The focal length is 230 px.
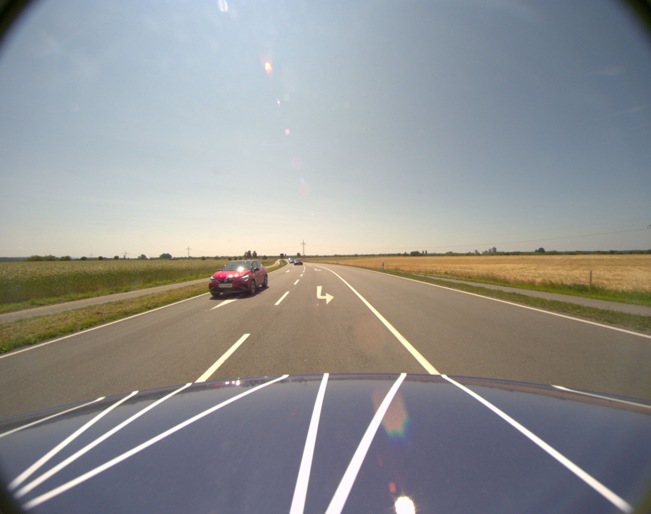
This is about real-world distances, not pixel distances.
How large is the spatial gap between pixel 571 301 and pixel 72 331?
17.1 metres

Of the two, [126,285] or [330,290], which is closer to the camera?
[330,290]

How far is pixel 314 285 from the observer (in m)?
13.5

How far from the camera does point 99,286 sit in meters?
13.6

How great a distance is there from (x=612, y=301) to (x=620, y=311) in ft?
8.68

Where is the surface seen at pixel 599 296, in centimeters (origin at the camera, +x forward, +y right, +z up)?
(1051, 1253, -171)

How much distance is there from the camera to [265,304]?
8.53 m

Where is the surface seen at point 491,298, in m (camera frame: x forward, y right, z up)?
(8.14, 5.88, -1.39)

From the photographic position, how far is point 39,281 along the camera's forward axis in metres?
11.1

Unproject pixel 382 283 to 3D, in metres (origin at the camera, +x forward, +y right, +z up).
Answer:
(13.41, 3.26, -1.41)

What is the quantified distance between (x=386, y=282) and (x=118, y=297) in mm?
14907

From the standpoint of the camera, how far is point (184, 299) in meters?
10.1

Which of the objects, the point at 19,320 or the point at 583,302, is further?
the point at 583,302

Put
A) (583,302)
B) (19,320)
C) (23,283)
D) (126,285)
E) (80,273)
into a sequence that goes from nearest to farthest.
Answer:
1. (19,320)
2. (583,302)
3. (23,283)
4. (80,273)
5. (126,285)

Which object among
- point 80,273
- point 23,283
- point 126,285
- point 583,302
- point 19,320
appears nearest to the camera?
point 19,320

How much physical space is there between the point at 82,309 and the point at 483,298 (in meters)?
15.4

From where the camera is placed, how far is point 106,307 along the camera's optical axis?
29.7 ft

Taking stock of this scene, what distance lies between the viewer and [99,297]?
11772 mm

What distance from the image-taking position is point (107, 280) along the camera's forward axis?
14.4 metres

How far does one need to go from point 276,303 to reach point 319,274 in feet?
42.5

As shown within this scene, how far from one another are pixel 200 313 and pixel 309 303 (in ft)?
12.0

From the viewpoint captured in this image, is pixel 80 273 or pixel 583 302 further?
pixel 80 273

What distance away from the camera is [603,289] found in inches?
429
